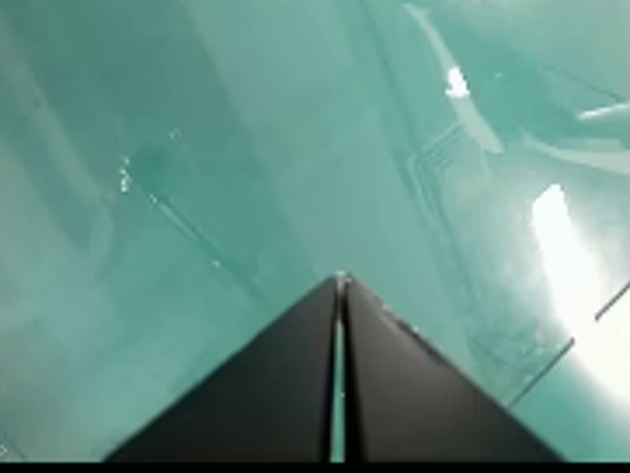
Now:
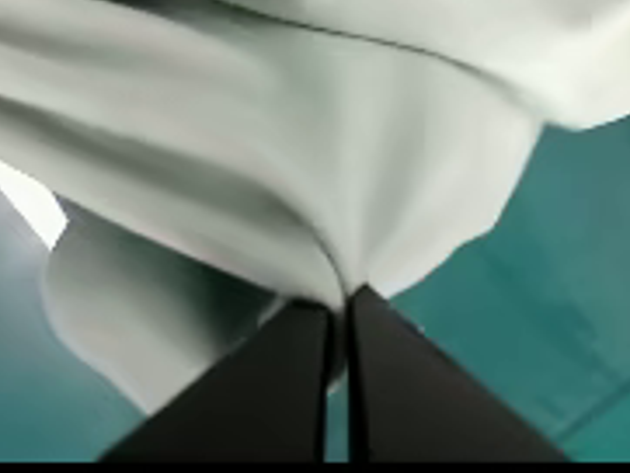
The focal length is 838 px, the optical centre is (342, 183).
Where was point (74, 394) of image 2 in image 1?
out of view
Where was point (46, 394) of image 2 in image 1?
out of view
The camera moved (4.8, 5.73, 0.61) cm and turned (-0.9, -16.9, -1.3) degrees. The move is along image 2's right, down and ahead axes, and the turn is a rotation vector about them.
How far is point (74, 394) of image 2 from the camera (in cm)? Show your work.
Match in image 1: out of view, so can't triangulate
Depth ≈ 34.5 cm
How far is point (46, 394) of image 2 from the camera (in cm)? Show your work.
Match in image 1: out of view, so can't triangulate
Depth ≈ 34.2 cm
